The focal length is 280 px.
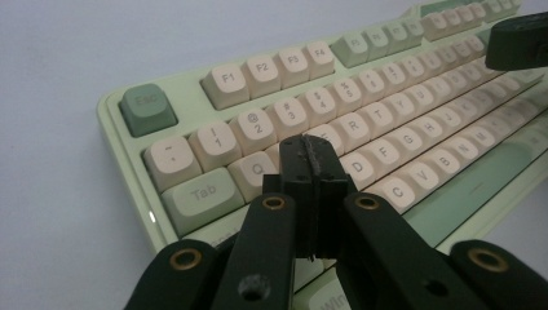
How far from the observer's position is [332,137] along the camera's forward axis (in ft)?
0.437

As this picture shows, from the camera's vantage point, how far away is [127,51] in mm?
180

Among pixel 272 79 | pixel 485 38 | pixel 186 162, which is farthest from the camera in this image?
pixel 485 38

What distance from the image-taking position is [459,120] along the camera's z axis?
0.527ft

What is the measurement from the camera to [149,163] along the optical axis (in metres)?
0.109

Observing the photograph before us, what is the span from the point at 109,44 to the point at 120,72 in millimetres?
27

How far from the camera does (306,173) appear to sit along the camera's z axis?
0.079 m

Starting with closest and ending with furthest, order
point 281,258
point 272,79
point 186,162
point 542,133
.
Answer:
point 281,258
point 186,162
point 272,79
point 542,133

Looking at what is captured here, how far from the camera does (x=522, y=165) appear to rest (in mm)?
157

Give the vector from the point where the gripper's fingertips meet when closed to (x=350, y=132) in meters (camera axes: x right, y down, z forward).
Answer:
(0.028, -0.013, 0.026)

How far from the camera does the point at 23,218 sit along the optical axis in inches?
4.63

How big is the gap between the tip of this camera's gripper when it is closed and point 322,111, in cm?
3.8

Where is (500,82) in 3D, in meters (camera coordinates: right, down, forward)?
(0.156, -0.051, 0.192)

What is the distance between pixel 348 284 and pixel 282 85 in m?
0.103

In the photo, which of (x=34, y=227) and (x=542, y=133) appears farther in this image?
(x=542, y=133)

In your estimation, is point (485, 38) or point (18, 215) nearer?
point (18, 215)

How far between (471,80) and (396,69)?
0.202 feet

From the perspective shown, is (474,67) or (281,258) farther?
(474,67)

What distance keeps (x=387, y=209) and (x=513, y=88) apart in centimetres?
19.3

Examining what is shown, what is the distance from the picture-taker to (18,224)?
0.382ft

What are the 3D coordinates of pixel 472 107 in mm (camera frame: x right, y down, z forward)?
(121, -29, 170)

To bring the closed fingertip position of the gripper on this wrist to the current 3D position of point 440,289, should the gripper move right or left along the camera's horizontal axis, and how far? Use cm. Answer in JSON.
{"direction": "right", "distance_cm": 1.8}

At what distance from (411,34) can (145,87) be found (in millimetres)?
171

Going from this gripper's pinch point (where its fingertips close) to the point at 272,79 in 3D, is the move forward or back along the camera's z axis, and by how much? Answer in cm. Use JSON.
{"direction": "forward", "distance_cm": 2.6}

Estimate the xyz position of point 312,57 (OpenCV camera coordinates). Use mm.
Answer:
(21, -53, 152)

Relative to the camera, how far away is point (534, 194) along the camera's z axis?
18.7cm

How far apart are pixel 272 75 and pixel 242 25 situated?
10.3 cm
